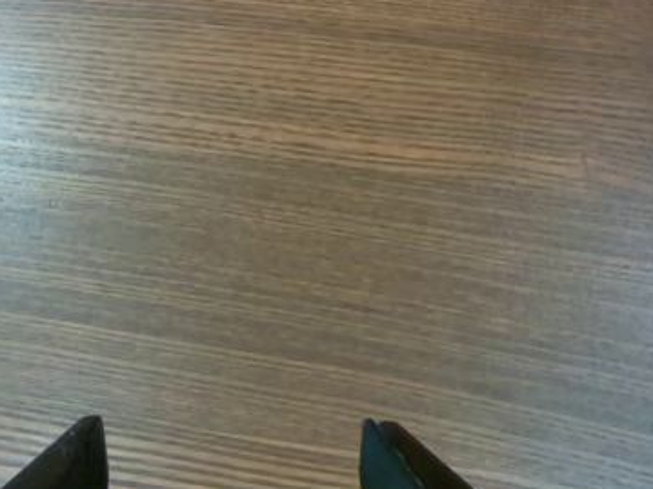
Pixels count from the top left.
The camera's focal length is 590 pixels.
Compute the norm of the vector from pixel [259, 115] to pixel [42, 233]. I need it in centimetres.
10.6 cm.

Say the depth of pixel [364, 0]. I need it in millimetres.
240 mm.

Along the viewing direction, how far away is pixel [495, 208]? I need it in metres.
0.247 m.

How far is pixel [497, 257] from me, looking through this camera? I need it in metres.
0.248 m.

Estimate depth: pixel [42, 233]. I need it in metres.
0.241 m.

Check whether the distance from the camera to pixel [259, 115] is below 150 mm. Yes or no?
No.

